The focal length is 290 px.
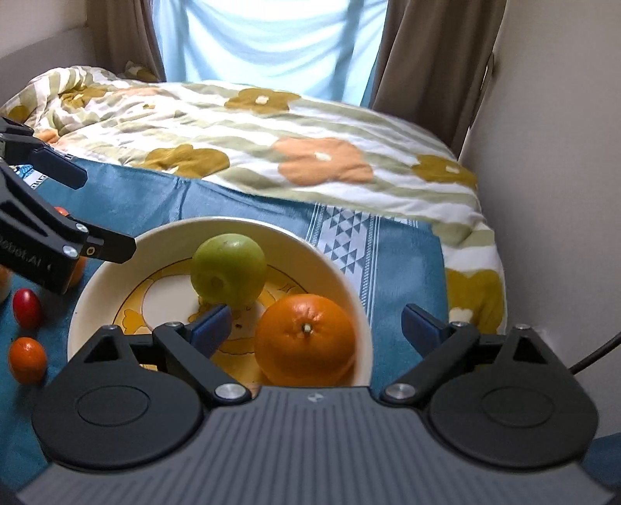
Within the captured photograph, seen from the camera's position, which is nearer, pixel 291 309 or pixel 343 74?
pixel 291 309

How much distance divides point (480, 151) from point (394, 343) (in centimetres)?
114.9

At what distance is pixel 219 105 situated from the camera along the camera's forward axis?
0.987 meters

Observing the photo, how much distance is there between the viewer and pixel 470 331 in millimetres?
83

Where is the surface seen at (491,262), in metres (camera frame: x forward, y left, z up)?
(0.523, -0.371, -0.048)

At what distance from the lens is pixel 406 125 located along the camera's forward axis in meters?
1.103

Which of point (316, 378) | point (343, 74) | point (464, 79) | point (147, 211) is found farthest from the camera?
point (343, 74)

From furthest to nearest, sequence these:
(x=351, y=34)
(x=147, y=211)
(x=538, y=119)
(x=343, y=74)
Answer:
(x=343, y=74) > (x=351, y=34) > (x=538, y=119) > (x=147, y=211)

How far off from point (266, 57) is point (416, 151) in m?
0.952

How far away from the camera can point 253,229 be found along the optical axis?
23.0cm

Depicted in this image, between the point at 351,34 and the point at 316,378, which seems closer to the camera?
the point at 316,378

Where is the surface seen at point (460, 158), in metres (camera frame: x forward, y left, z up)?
(1.219, -0.696, 0.387)

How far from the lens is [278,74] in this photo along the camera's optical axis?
4.387 ft

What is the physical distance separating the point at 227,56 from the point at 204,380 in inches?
65.27

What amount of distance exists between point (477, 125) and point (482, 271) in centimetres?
88.8

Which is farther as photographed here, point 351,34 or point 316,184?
point 351,34

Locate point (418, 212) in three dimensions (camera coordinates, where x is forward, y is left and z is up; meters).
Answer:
(0.653, -0.247, 0.065)

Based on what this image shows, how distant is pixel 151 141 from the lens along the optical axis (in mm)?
749

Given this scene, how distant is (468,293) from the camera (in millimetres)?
477

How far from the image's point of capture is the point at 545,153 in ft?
2.039

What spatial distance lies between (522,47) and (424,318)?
1.191m

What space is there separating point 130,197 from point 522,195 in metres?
0.980

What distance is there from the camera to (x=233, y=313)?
201mm
